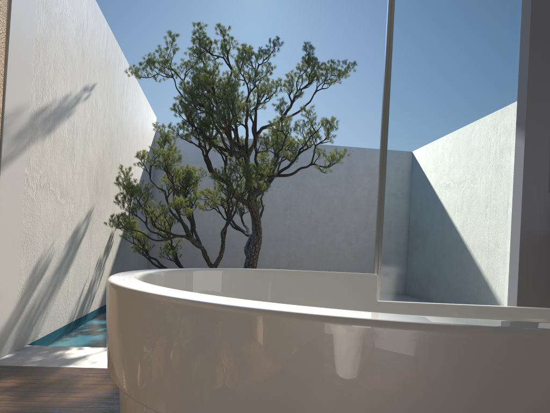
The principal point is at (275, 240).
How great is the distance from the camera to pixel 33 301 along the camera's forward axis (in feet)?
11.1

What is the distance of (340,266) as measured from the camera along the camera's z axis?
8.98 metres

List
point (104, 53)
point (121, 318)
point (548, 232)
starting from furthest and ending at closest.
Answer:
point (104, 53), point (548, 232), point (121, 318)

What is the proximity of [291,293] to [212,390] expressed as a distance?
0.76m

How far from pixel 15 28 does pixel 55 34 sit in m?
0.70

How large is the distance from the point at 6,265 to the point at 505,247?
316 cm

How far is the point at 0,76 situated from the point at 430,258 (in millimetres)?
2796

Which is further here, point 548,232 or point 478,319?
point 548,232

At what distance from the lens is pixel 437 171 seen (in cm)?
306

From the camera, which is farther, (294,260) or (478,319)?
(294,260)

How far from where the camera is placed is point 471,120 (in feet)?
10.1

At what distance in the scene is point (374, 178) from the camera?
9062 mm

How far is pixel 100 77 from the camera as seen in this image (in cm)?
477

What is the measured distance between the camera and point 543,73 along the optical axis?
302 cm

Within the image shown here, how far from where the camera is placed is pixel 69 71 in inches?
152

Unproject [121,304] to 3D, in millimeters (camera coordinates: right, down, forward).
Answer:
(-195, 81, 603)

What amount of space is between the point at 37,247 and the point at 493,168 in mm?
3181

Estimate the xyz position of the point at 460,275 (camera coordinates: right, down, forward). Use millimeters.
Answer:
(1198, 220, 3077)

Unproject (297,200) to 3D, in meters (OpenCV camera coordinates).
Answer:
(0.43, -0.76, 8.90)

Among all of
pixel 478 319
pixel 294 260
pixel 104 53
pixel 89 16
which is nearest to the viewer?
pixel 478 319

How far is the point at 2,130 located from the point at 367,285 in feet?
8.16

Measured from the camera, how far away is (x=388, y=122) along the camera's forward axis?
3.02 m

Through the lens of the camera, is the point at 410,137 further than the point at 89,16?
No
